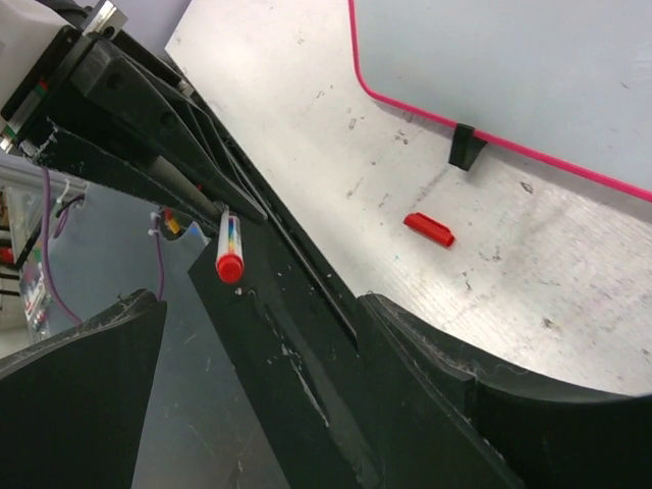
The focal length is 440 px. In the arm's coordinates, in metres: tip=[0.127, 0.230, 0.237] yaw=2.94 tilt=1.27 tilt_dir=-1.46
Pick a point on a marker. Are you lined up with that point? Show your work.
Marker: at (229, 257)
Spot straight below the gripper: (489, 332)
Gap right in the image ≈ -0.019 m
Gap up in the image ≈ 0.018 m
Image right, in the arm's axes = (cos(yaw), sin(yaw)) = (cos(2.94), sin(2.94)) = (-0.980, 0.200)
Image up, in the arm's axes = (-sin(yaw), cos(yaw)) = (-0.200, -0.980)
Move = gap right × image right + gap up × image up = -0.019 × (-0.980, 0.200) + 0.018 × (-0.200, -0.980) = (0.015, -0.021) m
New position = tip + move = (0.127, 0.230) + (0.015, -0.021) = (0.142, 0.209) m
Length of the move = √(0.015² + (-0.021)²) = 0.026 m
Lined up (within 0.02 m)? 0.026 ≥ 0.02, so no
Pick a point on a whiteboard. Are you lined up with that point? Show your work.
Whiteboard: at (567, 75)
Spot straight below the gripper: (489, 332)
Gap right in the image ≈ 0.081 m
Gap up in the image ≈ 0.133 m
Image right, in the arm's axes = (cos(yaw), sin(yaw)) = (cos(2.94), sin(2.94)) = (-0.980, 0.200)
Image up, in the arm's axes = (-sin(yaw), cos(yaw)) = (-0.200, -0.980)
Move = gap right × image right + gap up × image up = 0.081 × (-0.980, 0.200) + 0.133 × (-0.200, -0.980) = (-0.106, -0.114) m
New position = tip + move = (0.127, 0.230) + (-0.106, -0.114) = (0.021, 0.116) m
Length of the move = √((-0.106)² + (-0.114)²) = 0.156 m
Lined up (within 0.02 m)? 0.156 ≥ 0.02, so no
